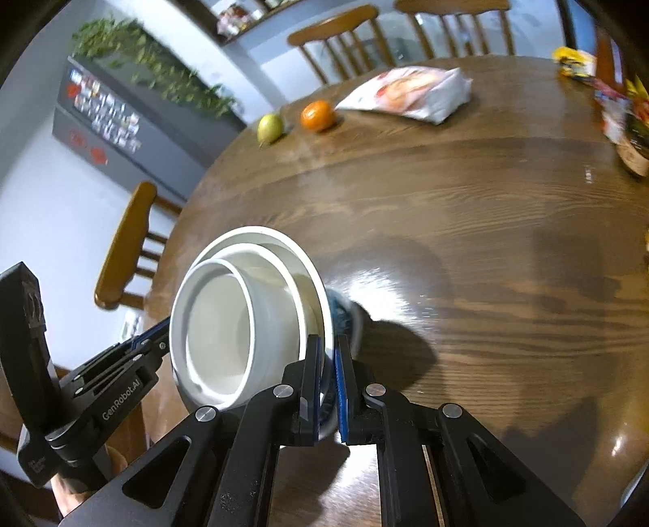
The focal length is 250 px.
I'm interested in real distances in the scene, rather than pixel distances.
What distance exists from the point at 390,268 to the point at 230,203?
355 mm

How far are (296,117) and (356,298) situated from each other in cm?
46.1

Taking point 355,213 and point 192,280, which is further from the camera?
point 355,213

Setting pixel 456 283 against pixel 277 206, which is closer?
pixel 456 283

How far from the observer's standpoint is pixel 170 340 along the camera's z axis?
14.0 cm

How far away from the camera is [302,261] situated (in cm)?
12.8

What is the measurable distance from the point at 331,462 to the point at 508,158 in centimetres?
37.0

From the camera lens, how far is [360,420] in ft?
0.223

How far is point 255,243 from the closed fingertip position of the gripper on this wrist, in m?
0.077

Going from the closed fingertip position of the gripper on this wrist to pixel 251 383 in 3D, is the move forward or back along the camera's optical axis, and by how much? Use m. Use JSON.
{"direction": "back", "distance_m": 0.021}

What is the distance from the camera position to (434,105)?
0.242m

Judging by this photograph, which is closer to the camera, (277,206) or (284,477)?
(284,477)

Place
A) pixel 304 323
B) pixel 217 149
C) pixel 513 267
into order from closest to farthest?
pixel 304 323, pixel 513 267, pixel 217 149

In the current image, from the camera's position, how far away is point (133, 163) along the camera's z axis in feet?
3.565

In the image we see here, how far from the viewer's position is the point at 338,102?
0.423 m

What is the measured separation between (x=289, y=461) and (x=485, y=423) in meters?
0.186

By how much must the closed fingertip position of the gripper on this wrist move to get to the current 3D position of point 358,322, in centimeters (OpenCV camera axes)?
(3.1, 0.4, 9.2)

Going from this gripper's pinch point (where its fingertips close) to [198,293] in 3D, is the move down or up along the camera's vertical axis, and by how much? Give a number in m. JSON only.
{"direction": "up", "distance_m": 0.026}

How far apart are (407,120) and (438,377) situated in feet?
1.126

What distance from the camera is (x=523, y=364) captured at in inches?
5.51

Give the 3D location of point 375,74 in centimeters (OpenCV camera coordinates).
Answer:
(11.9, -45.2, 41.1)

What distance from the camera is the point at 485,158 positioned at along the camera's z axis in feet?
0.726

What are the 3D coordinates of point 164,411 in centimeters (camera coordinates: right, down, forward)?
(-27.8, 23.5, 32.8)

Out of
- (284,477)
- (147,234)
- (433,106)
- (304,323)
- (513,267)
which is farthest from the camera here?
(147,234)

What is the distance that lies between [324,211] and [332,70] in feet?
4.065

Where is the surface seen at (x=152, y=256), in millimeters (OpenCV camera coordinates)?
(-511, -65, 628)

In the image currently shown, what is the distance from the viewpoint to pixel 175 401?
322mm
